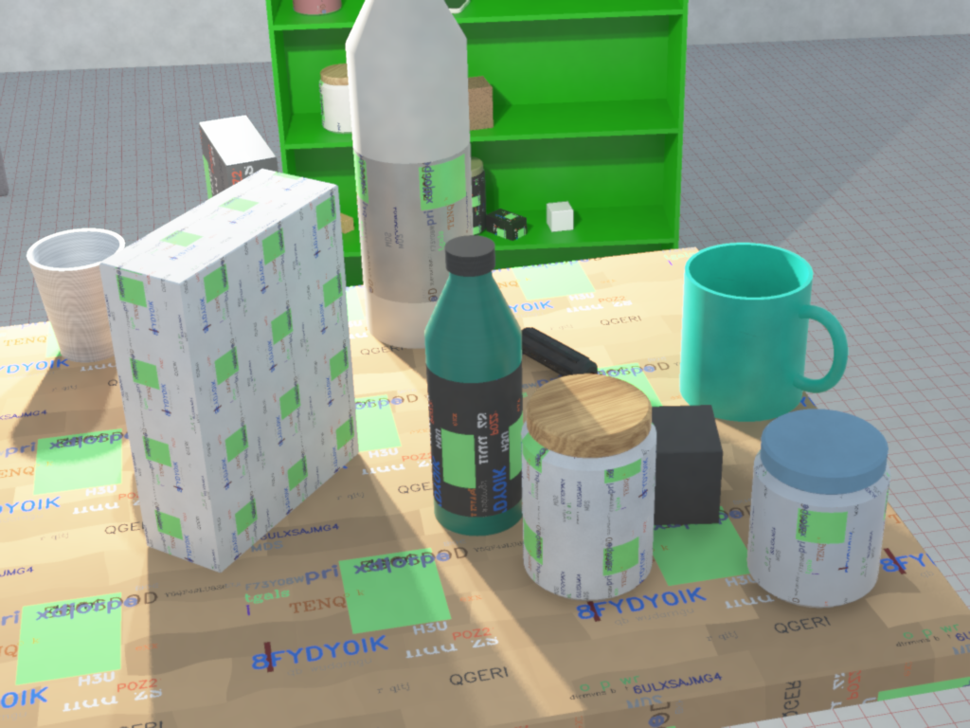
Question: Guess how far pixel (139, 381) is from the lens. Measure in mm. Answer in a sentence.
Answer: The camera sees pixel (139, 381) at a depth of 912 mm.

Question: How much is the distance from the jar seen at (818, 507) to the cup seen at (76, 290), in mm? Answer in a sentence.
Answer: A straight line from the jar seen at (818, 507) to the cup seen at (76, 290) would be 588 mm long.

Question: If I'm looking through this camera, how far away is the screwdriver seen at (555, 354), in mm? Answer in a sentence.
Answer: From the lens, the screwdriver seen at (555, 354) is about 1149 mm away.

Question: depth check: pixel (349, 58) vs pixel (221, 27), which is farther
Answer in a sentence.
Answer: Seen from the camera, of pixel (349, 58) and pixel (221, 27) the further one is pixel (221, 27).

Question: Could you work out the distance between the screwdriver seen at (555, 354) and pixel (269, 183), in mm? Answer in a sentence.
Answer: The actual distance between the screwdriver seen at (555, 354) and pixel (269, 183) is close to 279 mm.

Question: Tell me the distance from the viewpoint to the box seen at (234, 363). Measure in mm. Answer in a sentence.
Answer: The box seen at (234, 363) appears at a camera distance of 918 mm.

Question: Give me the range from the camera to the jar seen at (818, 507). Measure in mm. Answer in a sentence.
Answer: The camera sees the jar seen at (818, 507) at a depth of 870 mm.

